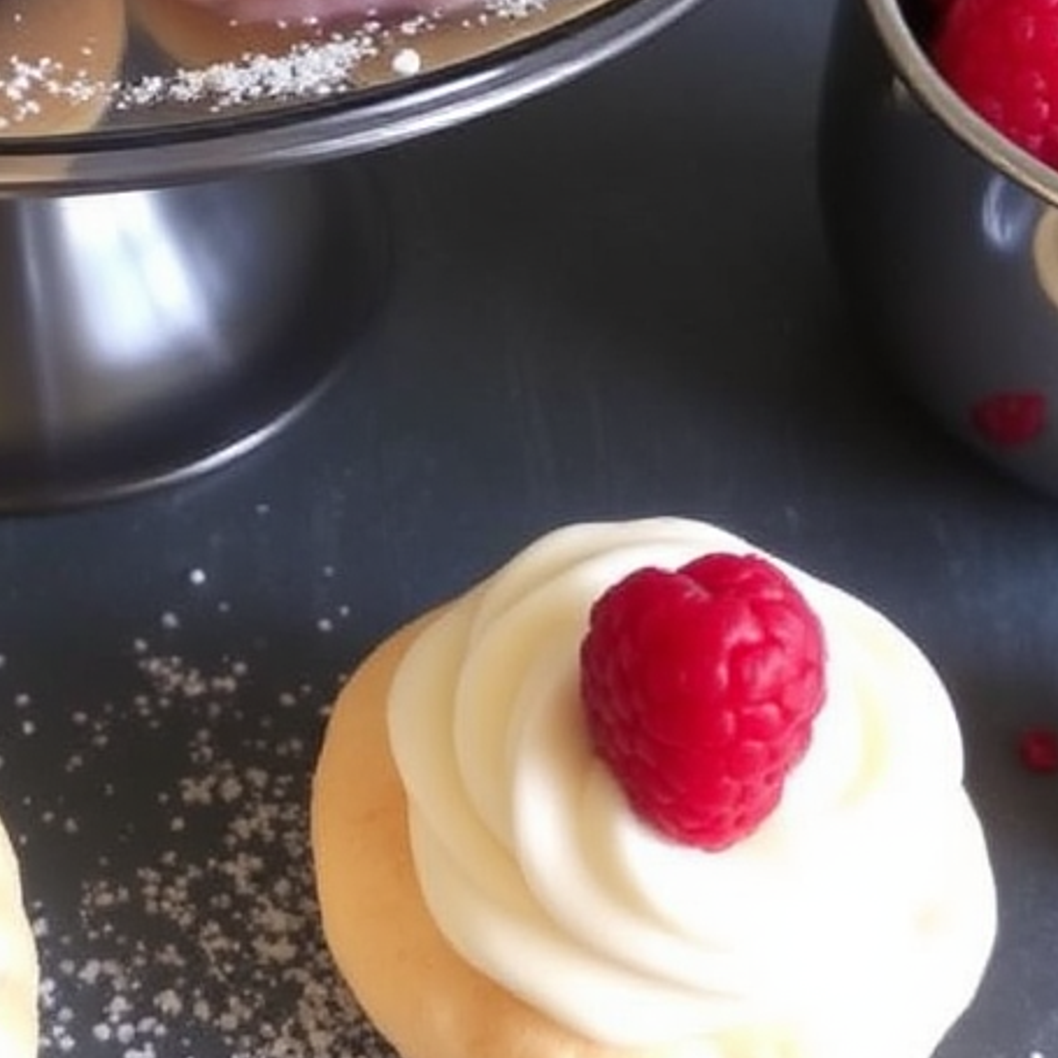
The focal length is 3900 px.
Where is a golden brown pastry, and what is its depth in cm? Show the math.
Location: (631, 910)
Edges: (317, 770), (970, 991)
Size in pixels = √((970 - 317)² + (991 - 770)²) = 689 px
True size ≈ 6.3 cm
Depth = focal length · true size / size in pixels = 3900 · 6.3 / 689 = 35.7 cm
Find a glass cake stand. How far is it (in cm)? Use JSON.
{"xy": [63, 105], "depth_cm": 36.0}
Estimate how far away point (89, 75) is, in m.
0.36
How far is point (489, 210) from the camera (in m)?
0.47
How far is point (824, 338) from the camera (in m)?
0.45
